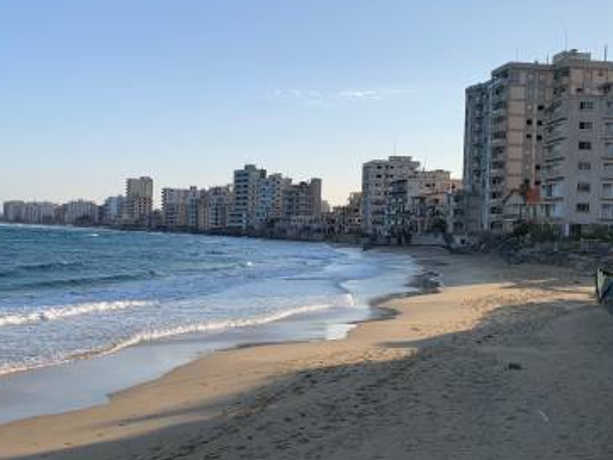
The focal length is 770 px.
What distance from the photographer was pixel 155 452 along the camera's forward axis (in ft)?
32.5

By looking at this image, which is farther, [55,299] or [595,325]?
[55,299]

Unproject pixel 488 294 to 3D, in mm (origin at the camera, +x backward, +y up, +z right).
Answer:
(-38650, -3235, 9073)

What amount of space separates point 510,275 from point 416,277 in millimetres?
6576

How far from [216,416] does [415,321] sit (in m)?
16.1

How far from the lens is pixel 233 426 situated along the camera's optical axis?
36.6 ft

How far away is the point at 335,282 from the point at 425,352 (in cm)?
3203

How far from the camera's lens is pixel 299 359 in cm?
1842

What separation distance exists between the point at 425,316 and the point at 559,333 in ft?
26.7

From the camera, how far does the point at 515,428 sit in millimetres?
10604

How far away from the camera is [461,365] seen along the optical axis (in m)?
15.9

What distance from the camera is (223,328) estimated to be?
25764mm

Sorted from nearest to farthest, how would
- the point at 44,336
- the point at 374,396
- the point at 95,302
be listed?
the point at 374,396
the point at 44,336
the point at 95,302

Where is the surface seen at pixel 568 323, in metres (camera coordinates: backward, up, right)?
(-23.76, -2.87, 8.01)

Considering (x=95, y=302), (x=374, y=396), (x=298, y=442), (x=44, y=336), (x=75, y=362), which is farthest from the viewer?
(x=95, y=302)

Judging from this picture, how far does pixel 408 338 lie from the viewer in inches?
871

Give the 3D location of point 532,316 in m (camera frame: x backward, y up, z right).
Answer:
(-26.36, -2.96, 7.68)

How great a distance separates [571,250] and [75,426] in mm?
59362

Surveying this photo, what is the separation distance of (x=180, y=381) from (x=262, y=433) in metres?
5.86

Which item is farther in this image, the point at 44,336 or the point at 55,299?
the point at 55,299

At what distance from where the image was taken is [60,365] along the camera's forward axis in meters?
17.9

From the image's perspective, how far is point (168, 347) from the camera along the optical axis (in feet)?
70.1

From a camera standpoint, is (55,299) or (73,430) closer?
(73,430)
